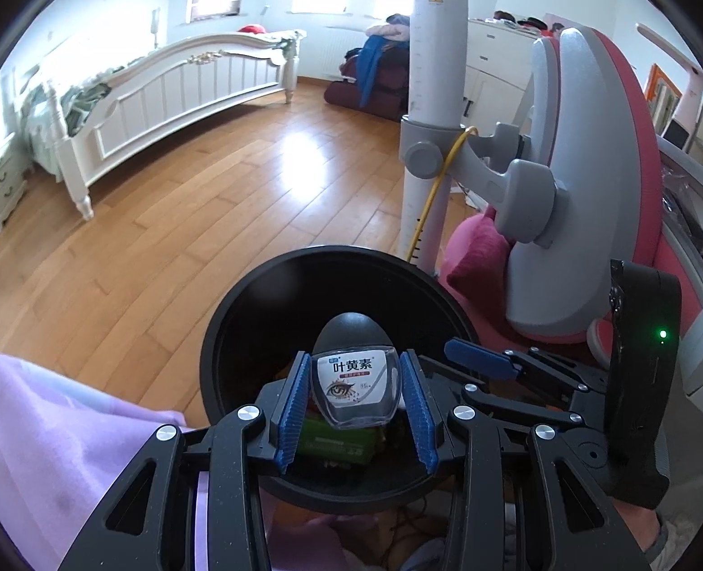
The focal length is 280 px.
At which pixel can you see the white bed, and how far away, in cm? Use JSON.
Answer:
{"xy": [169, 101], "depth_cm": 101.8}

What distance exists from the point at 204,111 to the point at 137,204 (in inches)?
30.85

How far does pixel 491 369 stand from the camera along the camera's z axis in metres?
0.17

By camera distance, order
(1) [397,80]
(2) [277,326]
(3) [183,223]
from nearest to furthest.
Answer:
1. (2) [277,326]
2. (3) [183,223]
3. (1) [397,80]

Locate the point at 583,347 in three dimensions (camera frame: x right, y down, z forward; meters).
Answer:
(0.267, 0.069, 0.234)

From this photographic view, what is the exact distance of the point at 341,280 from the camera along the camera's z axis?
13.47 inches

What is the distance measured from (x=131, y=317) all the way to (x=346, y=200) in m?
0.93

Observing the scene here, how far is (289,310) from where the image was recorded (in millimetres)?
344

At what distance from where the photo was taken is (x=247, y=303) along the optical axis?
27.1 cm

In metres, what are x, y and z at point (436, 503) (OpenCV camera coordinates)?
(0.194, 0.494, 0.472)

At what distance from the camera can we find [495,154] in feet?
1.28

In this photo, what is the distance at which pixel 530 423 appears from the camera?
9.9cm

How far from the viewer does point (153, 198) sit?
3.241ft

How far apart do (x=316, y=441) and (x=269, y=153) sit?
141.2 cm

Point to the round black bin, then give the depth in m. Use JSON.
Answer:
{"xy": [224, 336], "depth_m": 0.236}

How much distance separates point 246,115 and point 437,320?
2108mm

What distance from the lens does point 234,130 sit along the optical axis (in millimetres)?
1513

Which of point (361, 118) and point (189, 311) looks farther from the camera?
point (361, 118)

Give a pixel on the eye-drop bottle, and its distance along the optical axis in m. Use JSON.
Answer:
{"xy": [357, 381], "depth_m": 0.107}

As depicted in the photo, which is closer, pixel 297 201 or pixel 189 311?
pixel 189 311
